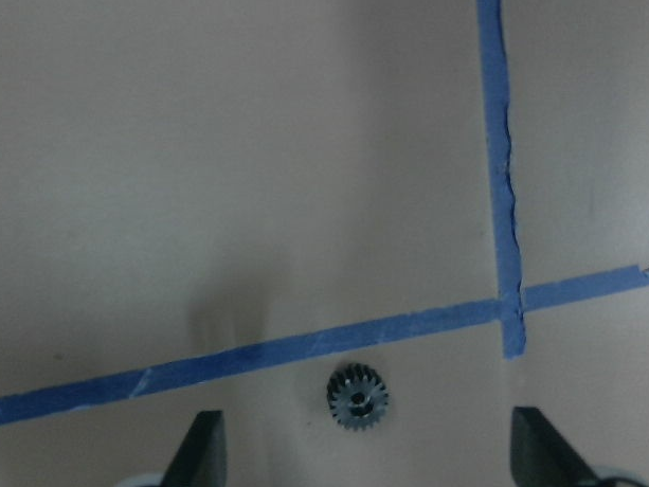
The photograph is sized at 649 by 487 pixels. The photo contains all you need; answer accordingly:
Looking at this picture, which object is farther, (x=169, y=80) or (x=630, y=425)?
(x=630, y=425)

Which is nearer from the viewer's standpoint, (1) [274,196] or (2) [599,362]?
(1) [274,196]

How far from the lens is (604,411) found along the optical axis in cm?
20.3

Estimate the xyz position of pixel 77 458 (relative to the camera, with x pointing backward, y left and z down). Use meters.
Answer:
(-0.174, 0.088, 0.077)

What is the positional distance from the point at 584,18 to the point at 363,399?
0.16 meters

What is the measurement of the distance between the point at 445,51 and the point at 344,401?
130mm

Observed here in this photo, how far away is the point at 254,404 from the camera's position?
0.592 feet

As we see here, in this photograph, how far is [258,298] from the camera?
17.4cm

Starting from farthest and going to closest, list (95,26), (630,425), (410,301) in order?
(630,425) > (410,301) > (95,26)

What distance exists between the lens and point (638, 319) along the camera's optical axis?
198 millimetres

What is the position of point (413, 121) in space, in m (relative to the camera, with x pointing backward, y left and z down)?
(-0.172, -0.031, -0.043)

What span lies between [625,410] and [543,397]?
0.04 meters

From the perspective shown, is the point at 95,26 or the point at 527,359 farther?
the point at 527,359

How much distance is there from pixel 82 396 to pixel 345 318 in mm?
96

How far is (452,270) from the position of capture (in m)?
0.18

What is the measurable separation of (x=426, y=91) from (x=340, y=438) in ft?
0.43

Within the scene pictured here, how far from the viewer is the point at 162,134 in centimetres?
16.1

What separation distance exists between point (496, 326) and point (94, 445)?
0.505 ft

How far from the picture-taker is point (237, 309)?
6.84 inches

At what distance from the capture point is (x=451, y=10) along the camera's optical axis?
0.548ft

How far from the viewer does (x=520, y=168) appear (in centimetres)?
18.0

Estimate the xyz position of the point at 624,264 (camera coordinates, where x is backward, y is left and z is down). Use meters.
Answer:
(-0.193, -0.118, 0.008)

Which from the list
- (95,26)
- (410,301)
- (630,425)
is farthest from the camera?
(630,425)
